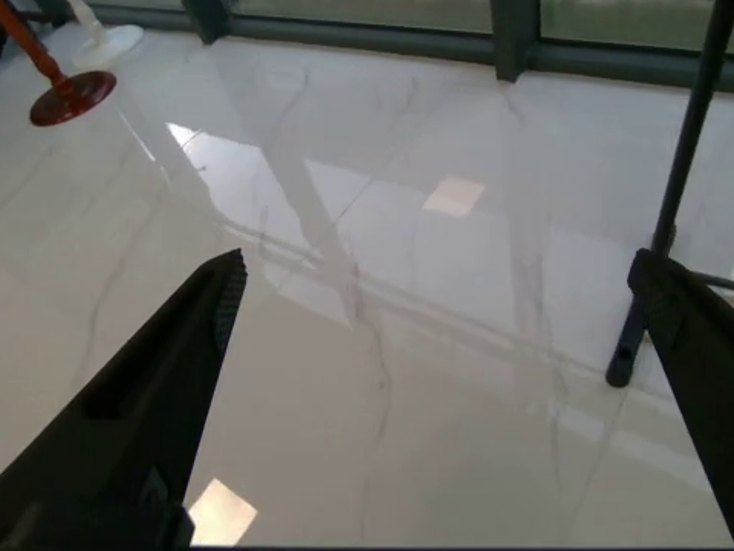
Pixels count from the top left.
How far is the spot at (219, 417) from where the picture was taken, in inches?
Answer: About 40.8 inches
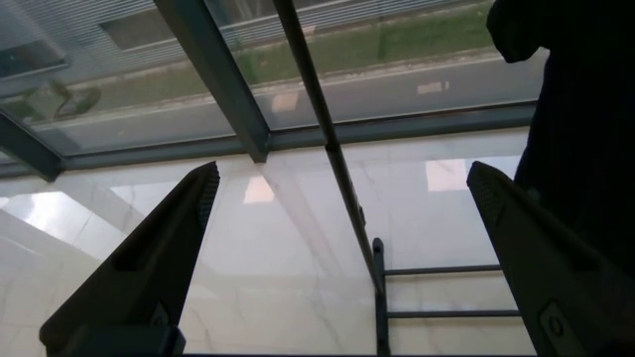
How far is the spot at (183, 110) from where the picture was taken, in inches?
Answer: About 63.2 inches
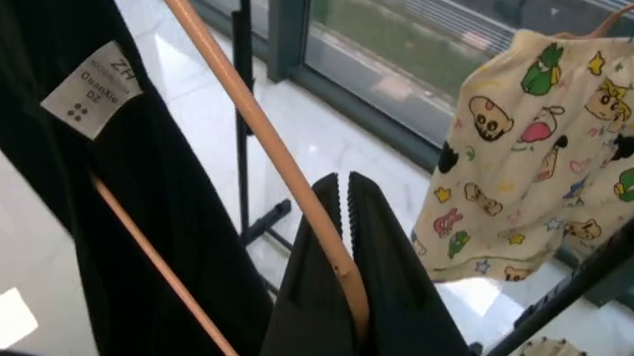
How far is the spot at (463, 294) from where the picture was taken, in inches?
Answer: About 48.6 inches
